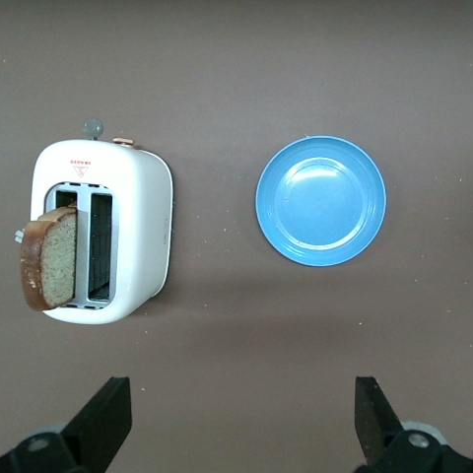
**To close the horizontal gap between the toaster and the gripper by moving only the gripper, should it be shifted right or left?
A) right
B) left**
B)

**Do you agree or disagree: the gripper isn't to the right of the toaster in the wrist camera image.
A) agree
B) disagree**
B)

